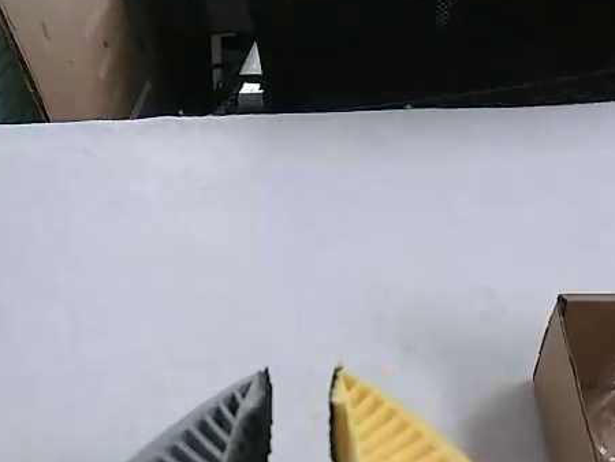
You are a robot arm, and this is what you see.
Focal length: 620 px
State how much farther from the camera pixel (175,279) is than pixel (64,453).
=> around 5.4cm
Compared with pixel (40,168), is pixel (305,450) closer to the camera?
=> yep
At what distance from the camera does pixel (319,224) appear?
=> around 30.6cm
